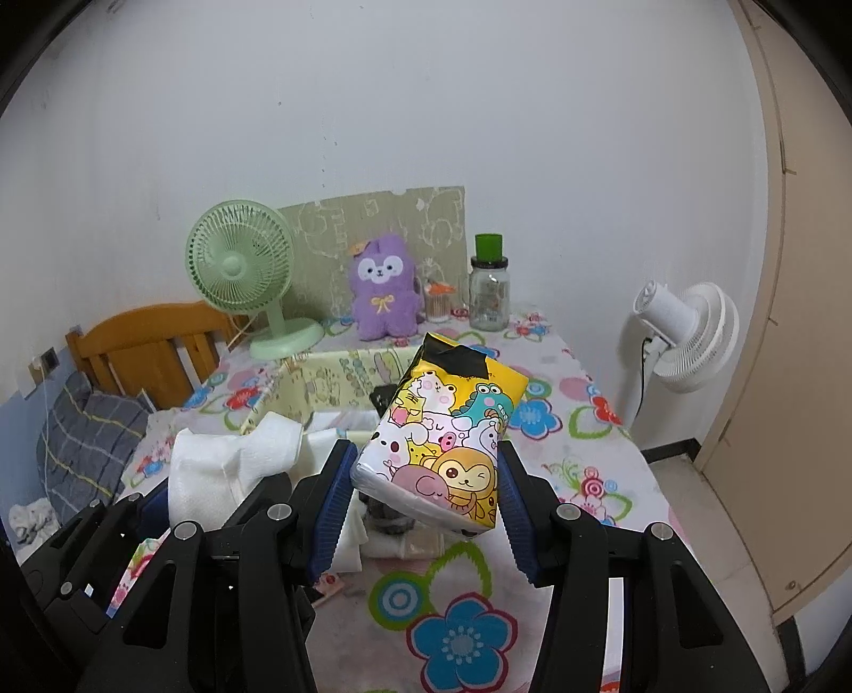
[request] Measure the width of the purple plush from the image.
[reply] 126 millimeters
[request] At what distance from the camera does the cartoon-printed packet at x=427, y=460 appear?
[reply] 103 millimeters
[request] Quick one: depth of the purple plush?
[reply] 614 millimeters
